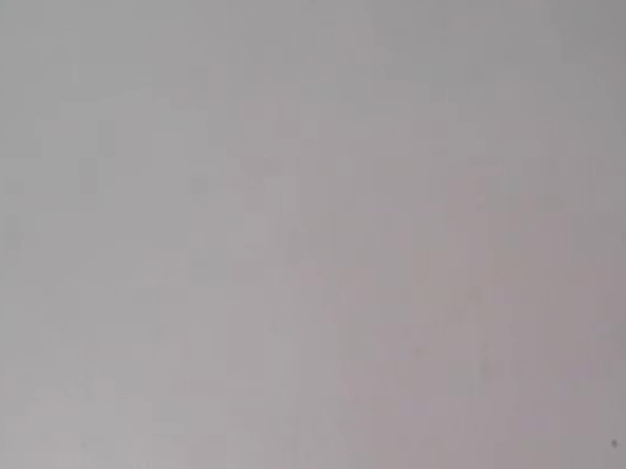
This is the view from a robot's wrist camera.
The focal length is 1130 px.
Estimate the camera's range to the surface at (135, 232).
26.0 cm
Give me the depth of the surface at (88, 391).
25.8 cm
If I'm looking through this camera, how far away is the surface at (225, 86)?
26.0 cm
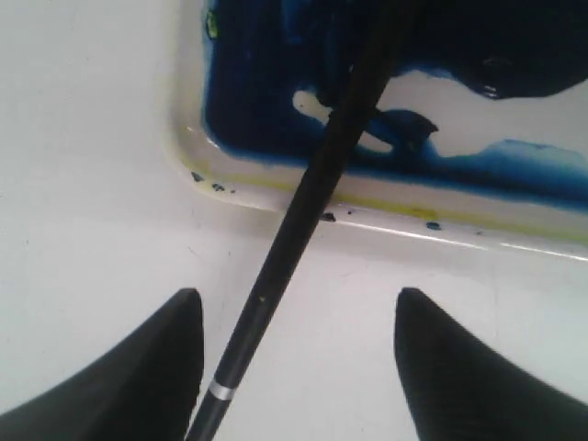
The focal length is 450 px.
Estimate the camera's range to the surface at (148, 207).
18.5 cm
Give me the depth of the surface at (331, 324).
17.6 cm
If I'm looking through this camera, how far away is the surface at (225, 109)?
16.7 cm
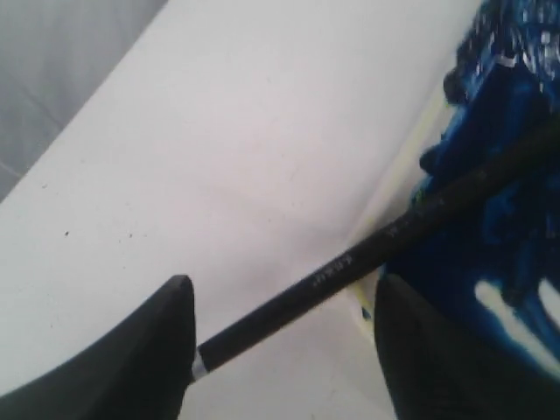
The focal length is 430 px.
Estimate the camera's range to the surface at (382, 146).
20.0 cm
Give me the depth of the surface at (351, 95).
22.1 cm
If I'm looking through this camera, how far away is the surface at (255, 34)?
25.9 cm
